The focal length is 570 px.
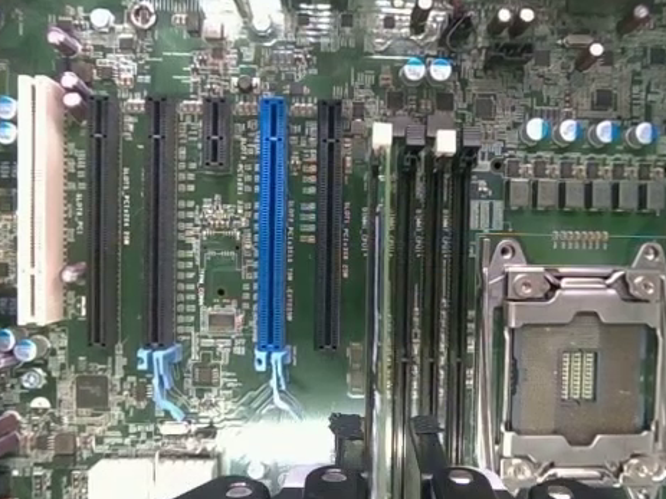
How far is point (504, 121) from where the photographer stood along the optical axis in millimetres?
210

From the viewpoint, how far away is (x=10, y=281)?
21.3 cm

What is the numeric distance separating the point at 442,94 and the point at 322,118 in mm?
47

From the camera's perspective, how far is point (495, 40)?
20.3 cm

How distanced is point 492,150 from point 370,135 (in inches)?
1.82

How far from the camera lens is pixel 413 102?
211 millimetres

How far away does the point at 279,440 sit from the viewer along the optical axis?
0.21m

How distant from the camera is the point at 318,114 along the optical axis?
0.20 m

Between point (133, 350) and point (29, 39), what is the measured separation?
0.12 m

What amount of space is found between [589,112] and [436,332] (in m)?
0.10

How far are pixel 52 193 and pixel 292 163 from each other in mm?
85

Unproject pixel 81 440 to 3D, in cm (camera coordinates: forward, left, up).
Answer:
(21.3, 9.3, -7.1)

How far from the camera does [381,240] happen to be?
210mm

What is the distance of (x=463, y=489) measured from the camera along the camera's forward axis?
10.1 cm

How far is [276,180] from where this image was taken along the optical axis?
0.20 metres

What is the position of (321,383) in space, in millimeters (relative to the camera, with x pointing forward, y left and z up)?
(212, 4, -50)

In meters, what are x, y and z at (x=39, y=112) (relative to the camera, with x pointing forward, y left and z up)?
(0.199, 0.100, 0.047)

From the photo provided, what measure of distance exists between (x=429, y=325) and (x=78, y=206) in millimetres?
137
